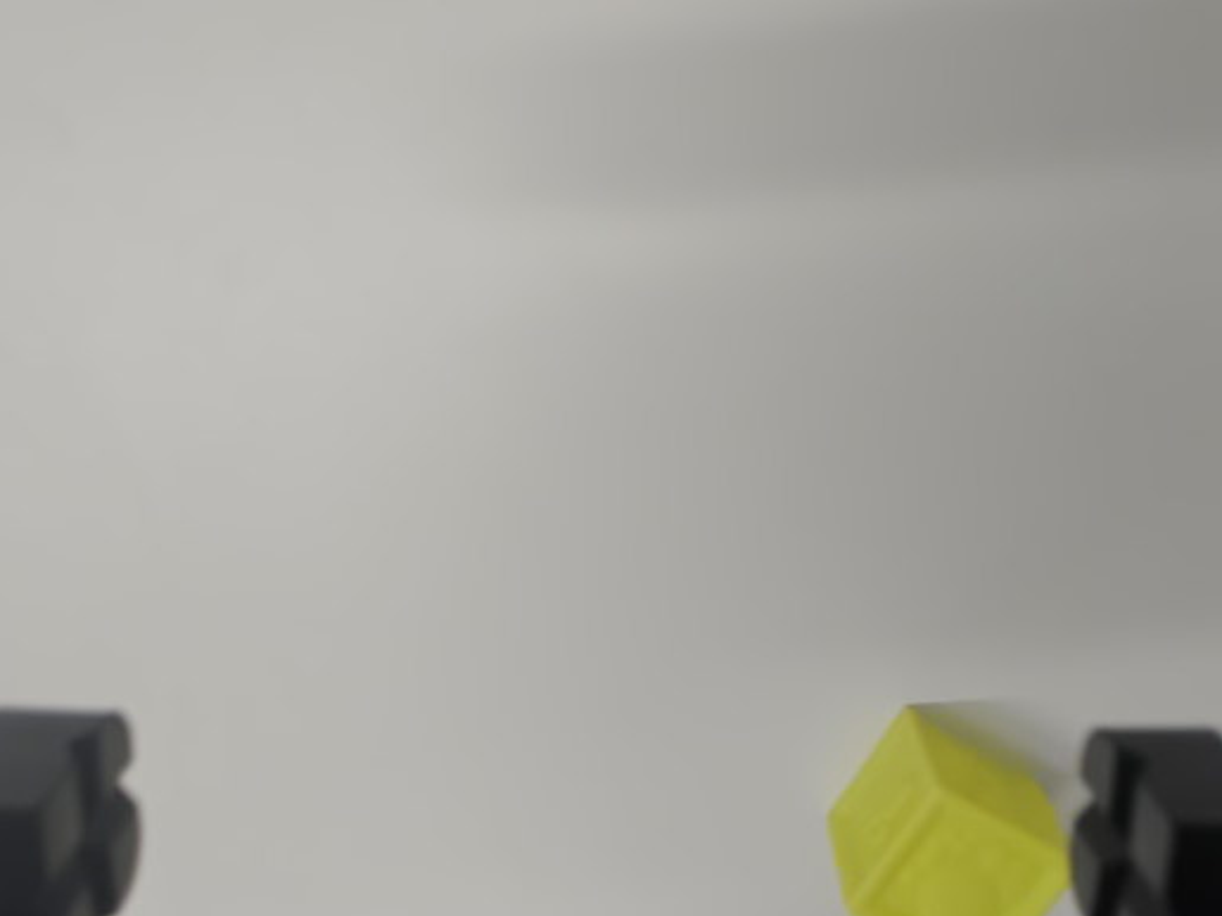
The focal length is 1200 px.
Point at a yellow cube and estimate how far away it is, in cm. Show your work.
Pixel: (947, 838)
Edges: (845, 790), (1049, 907)
Apparent size = sqrt((1049 - 845)^2 + (907 - 790)^2) = 235 px
Actual size: about 7.6 cm
Depth = focal length * actual size / apparent size = 1200 * 7.6 / 235 = 38.8 cm
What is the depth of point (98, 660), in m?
0.439
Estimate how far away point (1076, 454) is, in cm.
40.2
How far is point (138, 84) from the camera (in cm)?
38.5
